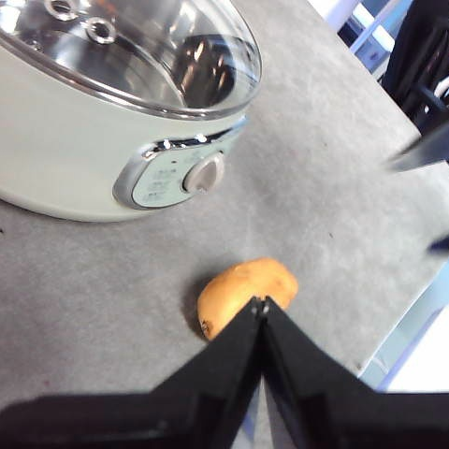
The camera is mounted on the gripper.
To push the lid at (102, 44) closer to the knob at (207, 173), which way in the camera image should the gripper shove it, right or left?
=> right
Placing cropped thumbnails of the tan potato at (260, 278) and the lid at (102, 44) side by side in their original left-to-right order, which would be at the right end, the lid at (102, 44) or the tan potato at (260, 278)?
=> the tan potato
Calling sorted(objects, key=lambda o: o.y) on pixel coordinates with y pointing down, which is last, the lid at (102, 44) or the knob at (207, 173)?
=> the knob
